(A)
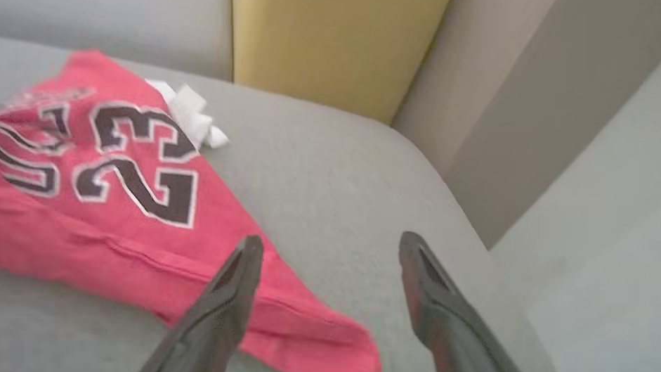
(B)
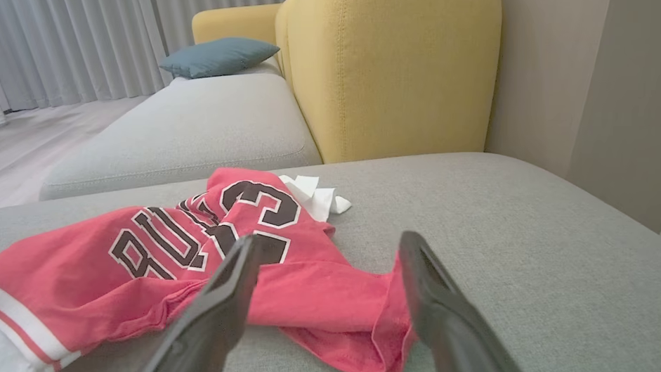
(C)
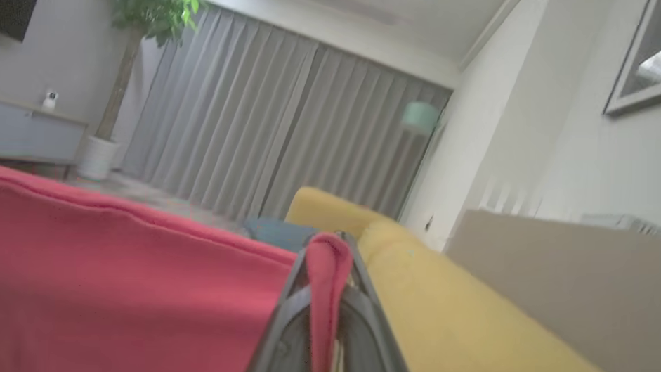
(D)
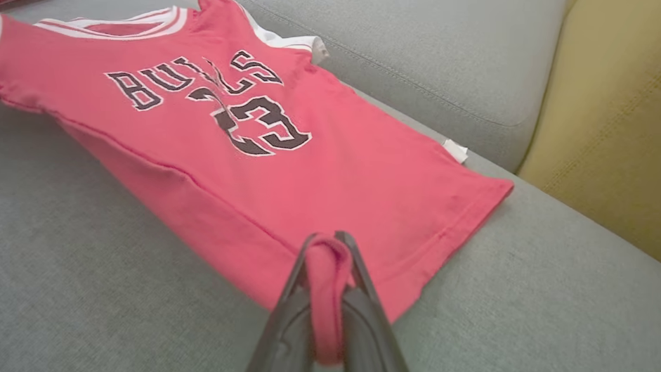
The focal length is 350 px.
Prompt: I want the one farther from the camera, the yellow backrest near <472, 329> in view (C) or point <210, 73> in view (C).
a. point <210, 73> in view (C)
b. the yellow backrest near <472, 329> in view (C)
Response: a.

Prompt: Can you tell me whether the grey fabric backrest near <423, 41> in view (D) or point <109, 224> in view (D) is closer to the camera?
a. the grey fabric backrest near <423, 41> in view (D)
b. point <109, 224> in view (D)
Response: b.

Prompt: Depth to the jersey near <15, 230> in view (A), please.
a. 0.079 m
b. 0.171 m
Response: b.

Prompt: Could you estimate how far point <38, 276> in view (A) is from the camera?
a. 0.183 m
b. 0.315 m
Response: a.

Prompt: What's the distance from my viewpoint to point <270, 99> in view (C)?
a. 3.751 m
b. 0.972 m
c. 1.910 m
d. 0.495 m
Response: a.

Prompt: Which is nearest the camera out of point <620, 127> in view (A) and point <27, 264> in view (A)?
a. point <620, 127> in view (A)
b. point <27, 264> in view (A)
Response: b.

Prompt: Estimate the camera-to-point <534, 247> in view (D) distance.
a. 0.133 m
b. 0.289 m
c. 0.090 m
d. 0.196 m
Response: b.

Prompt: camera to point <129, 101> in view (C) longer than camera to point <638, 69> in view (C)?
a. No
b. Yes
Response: b.

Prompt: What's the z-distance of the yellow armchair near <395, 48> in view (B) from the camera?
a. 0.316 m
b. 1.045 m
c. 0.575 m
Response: c.

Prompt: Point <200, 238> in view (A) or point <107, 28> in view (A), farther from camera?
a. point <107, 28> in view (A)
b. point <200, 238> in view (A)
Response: a.

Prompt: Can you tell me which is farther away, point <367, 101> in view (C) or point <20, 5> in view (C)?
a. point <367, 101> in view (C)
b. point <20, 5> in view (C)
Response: a.

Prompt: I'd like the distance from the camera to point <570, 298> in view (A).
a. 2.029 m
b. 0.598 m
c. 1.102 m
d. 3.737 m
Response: b.

